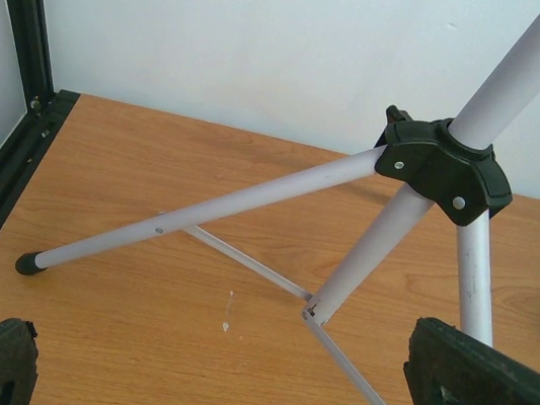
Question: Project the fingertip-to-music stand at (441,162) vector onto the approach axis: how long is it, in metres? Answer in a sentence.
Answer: It's 0.102 metres.

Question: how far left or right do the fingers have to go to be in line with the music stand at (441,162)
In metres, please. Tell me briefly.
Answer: 0.102 metres right.

